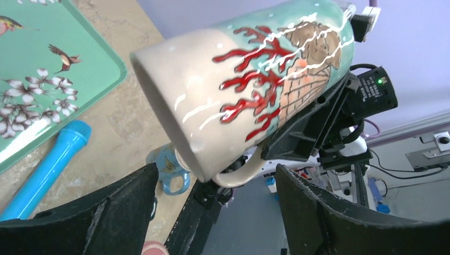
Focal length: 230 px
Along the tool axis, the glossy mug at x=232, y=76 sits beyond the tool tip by 1.1 cm.
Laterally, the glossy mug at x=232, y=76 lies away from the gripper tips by 1.0 cm right.
